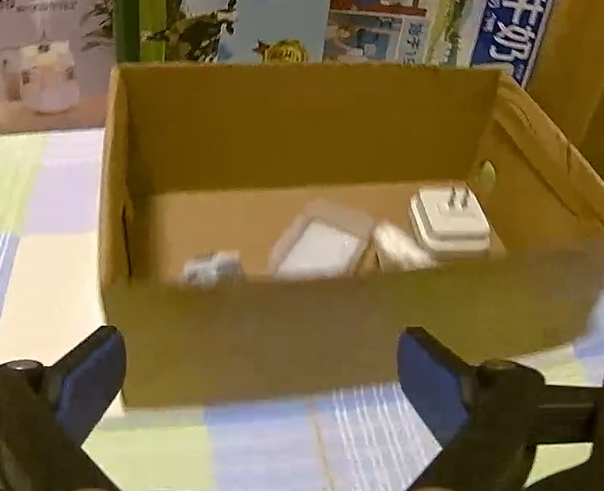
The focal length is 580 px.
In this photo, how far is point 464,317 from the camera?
0.355m

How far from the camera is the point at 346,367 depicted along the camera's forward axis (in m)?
0.367

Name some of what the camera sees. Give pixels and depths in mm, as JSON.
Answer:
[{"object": "open brown cardboard box", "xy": [350, 341], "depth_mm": 343}, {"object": "white plug-in night light", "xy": [447, 216], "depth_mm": 490}]

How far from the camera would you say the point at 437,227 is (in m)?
0.481

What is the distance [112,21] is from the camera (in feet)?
1.581

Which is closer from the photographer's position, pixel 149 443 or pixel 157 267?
pixel 149 443

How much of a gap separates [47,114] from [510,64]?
53.2 centimetres

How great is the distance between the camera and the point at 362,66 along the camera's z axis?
450 mm

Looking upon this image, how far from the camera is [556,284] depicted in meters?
0.356

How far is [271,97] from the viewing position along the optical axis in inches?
17.85

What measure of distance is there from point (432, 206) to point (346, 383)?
186 mm

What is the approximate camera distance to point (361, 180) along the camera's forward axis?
1.777 ft

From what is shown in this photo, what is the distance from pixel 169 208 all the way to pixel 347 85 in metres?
0.183

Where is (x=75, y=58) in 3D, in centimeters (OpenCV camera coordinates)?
(-21.1, -17.3, 49.6)

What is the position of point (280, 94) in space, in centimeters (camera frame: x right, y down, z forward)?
(-1.7, -12.0, 45.2)

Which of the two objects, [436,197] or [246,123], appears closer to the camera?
[246,123]

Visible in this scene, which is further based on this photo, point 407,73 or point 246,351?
point 407,73

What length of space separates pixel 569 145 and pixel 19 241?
0.446 m
